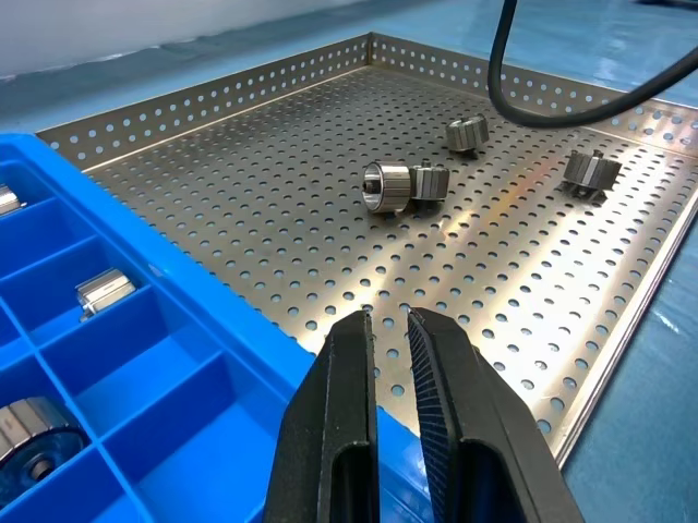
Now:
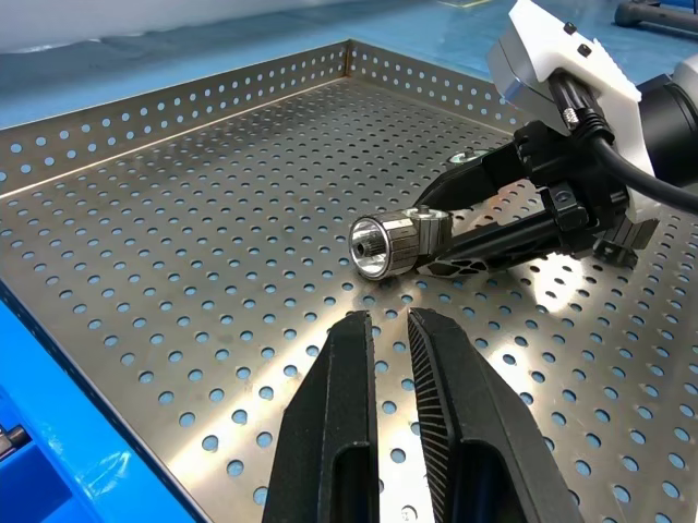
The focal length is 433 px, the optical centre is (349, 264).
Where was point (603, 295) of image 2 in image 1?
[570, 225]
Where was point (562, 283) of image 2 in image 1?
[535, 216]
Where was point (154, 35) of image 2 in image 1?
[204, 39]
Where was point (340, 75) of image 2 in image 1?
[364, 64]
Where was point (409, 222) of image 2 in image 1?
[405, 169]
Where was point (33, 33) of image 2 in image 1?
[108, 44]
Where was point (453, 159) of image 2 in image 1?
[451, 125]
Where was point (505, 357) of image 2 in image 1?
[478, 266]
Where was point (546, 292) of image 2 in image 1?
[521, 222]
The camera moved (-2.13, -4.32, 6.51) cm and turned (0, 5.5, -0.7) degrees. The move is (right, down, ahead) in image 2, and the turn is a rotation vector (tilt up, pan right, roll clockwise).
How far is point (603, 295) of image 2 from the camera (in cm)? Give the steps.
Match in image 1: (570, 225)
Lens distortion: small
With the camera's turn undone = (570, 225) rotated by (0, -5.5, 0.7) degrees = (520, 229)
Disparity in x = 520 - 603 = -83 px
Pixels from centre = 520 - 349 = 171 px
Depth = (focal length · move right - pixels from centre · move ahead) / disparity = (433 · (-2.13) - 171 · 6.51) / (-83) = (-922.29 - 1113.21) / (-83) = -2035.5 / (-83) = 24.5 cm
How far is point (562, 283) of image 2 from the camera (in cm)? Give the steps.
Match in image 1: (535, 216)
Lens distortion: small
With the camera's turn undone = (535, 216) rotated by (0, -5.5, 0.7) degrees = (488, 220)
Disparity in x = 488 - 562 = -74 px
Pixels from centre = 488 - 349 = 139 px
Depth = (focal length · move right - pixels from centre · move ahead) / disparity = (433 · (-2.13) - 139 · 6.51) / (-74) = (-922.29 - 904.89) / (-74) = -1827.18 / (-74) = 24.7 cm
